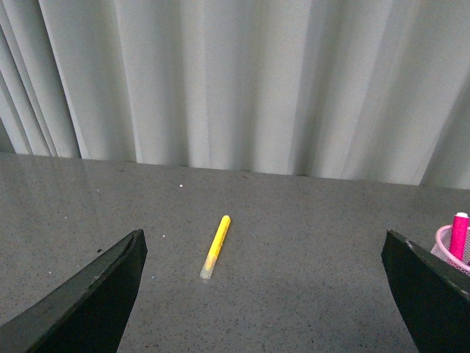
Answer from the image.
Prompt: left shift needed to align gripper with the pink pen? (yes/no)
Response: no

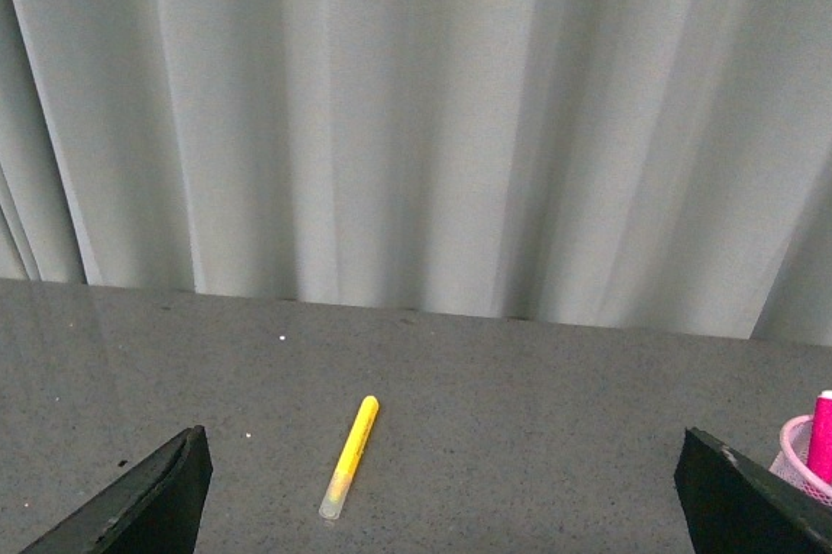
Prompt: left shift needed to align gripper with the pink pen? (yes/no)
Response: no

